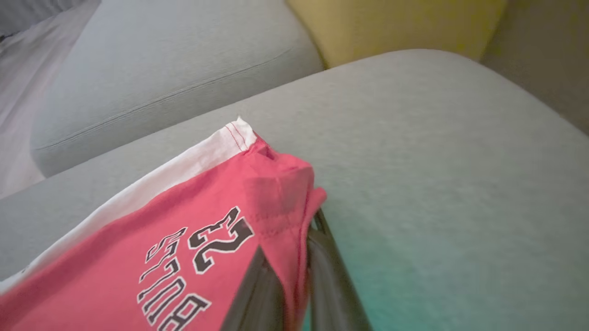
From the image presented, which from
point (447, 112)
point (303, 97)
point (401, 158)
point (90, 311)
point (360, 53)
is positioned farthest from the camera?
point (360, 53)

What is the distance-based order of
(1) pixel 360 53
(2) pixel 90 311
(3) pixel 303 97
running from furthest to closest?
(1) pixel 360 53 > (3) pixel 303 97 > (2) pixel 90 311

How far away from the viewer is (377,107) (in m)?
0.216

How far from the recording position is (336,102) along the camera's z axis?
0.229 metres

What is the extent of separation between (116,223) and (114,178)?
96 mm

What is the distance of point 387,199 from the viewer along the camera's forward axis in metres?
0.159

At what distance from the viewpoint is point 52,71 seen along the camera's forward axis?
4.564ft

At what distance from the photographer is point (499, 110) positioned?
7.78 inches

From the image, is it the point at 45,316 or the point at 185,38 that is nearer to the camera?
the point at 45,316

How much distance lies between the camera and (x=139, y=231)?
0.149 m

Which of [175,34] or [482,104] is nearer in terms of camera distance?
[482,104]

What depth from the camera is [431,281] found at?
0.422ft

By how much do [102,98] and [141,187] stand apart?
0.319m

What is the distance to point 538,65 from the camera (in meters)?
0.363

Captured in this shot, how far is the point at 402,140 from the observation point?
0.187m

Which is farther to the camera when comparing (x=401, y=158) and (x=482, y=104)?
(x=482, y=104)

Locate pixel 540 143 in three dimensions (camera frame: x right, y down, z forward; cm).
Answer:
(19.7, -3.2, 17.3)

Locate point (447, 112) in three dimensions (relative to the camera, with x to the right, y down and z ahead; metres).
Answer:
(0.136, -0.064, 0.201)

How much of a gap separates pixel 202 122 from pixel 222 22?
268mm

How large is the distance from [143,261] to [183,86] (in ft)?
1.028

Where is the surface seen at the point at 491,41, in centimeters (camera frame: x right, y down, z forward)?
(36.6, -26.5, 40.4)

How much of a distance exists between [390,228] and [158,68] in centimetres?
41.9

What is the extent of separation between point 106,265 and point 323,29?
42.9 centimetres
